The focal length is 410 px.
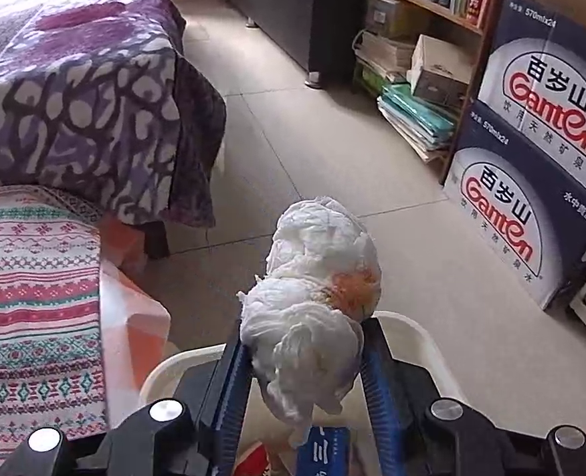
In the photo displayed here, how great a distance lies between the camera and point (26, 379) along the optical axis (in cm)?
24.4

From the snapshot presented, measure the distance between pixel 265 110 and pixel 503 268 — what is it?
0.728 meters

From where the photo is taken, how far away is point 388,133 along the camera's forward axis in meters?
1.039

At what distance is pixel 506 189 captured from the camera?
686 mm

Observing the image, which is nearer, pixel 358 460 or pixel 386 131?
pixel 358 460

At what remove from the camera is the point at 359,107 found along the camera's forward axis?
1.130m

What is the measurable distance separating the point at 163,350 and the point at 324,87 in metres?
1.081

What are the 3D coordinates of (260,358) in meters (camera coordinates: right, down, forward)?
(-0.008, 0.030, 0.100)

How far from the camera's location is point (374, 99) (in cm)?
116.2

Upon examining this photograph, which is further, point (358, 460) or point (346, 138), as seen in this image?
point (346, 138)

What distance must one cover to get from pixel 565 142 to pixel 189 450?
27.15 inches

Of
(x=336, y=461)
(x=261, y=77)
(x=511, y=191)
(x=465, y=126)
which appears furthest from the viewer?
(x=261, y=77)

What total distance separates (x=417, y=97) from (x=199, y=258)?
0.594m

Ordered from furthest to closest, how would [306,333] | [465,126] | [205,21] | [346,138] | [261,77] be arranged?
[205,21] > [261,77] > [346,138] > [465,126] > [306,333]

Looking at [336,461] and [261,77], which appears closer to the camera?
[336,461]

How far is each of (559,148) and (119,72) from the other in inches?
26.12

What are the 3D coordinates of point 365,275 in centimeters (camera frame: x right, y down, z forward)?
(2.1, 1.1, 11.6)

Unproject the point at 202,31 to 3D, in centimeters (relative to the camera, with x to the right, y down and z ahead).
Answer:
(-39.7, -88.6, 159.2)

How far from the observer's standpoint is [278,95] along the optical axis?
115.5cm

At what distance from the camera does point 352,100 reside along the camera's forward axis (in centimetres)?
116.5

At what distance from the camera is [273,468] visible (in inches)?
16.01

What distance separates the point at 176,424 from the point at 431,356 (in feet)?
0.848

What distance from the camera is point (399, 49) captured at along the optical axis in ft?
3.095
